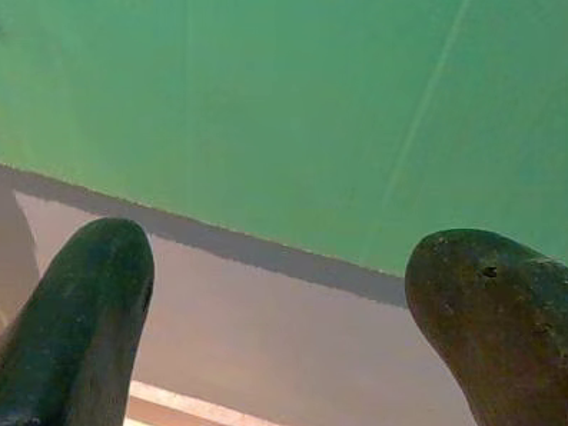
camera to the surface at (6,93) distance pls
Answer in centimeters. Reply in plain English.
The surface at (6,93) has a depth from the camera of 33.4 centimeters.
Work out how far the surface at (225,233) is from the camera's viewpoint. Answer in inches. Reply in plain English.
Measured from the camera, the surface at (225,233) is 15.3 inches away.
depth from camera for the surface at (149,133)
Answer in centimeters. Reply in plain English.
Looking through the camera, the surface at (149,133) is about 32.7 centimeters away.
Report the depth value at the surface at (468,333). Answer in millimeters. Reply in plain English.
From the lens, the surface at (468,333) is about 86 millimeters away.
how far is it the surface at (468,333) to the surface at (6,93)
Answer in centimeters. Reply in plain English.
Straight-line distance, the surface at (468,333) to the surface at (6,93): 32.6 centimeters.
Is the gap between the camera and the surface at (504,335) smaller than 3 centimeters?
no
